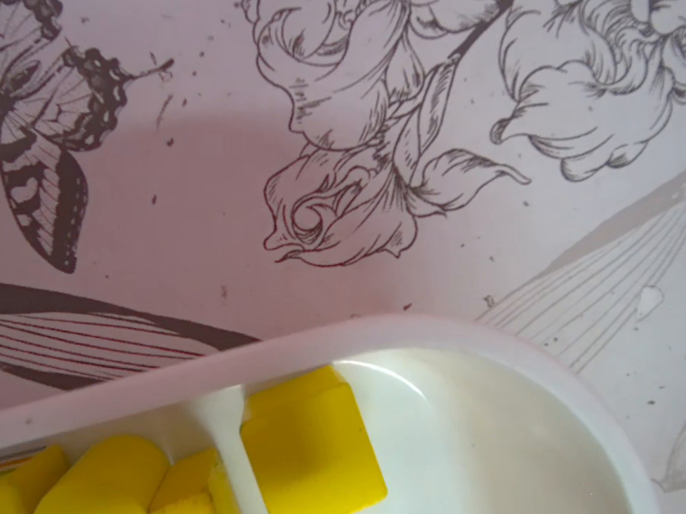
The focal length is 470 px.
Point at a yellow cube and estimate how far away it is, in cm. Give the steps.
Pixel: (305, 438)
Edge pixels: (253, 473), (366, 432)
Size in pixels = sqrt((366 - 253)**2 + (473 - 432)**2) = 120 px
Actual size ~ 3.0 cm
Depth = focal length * actual size / size in pixels = 470 * 3.0 / 120 = 11.8 cm
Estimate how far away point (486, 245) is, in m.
0.149
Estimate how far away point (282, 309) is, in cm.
14.7
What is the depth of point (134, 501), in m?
0.116
